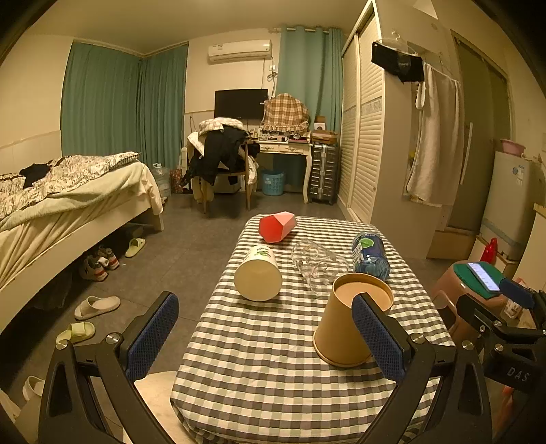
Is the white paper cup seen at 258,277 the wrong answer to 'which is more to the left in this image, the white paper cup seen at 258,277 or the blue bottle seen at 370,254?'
no
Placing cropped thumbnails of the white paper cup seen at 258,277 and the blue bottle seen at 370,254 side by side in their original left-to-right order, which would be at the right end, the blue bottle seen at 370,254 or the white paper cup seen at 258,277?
the blue bottle
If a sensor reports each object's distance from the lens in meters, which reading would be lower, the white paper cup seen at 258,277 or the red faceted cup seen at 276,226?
the white paper cup
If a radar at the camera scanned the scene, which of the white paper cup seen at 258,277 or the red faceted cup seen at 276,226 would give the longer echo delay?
the red faceted cup
